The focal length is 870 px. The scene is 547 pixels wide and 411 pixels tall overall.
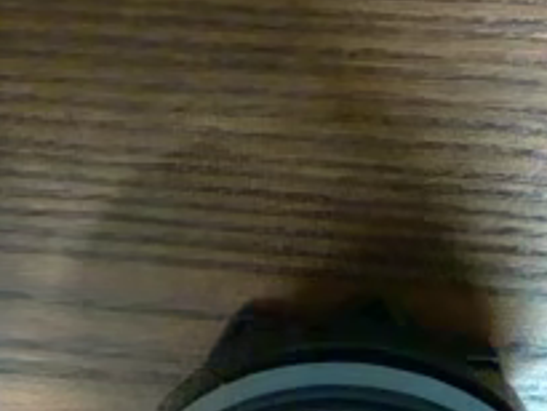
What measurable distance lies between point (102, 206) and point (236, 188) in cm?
1.7

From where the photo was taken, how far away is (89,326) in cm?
11.4

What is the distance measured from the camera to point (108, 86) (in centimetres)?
10.3

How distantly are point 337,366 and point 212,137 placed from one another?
1.26 inches

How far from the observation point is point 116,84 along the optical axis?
4.06 inches

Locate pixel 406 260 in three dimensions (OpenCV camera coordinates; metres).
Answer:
(0.017, 0.007, 0.107)

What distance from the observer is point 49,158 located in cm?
10.7

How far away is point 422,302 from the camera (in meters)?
0.108

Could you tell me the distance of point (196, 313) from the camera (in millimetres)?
112

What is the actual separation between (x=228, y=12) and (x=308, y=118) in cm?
1.5

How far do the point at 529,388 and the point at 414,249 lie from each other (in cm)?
2.5

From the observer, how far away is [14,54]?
0.103 meters

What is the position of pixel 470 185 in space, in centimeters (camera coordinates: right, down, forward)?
(2.4, -0.2, 10.3)

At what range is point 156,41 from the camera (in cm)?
10.1

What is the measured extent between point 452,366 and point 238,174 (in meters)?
0.034

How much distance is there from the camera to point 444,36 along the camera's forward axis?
9.8cm

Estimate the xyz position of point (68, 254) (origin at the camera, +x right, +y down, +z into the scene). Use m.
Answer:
(-0.026, 0.006, 0.111)
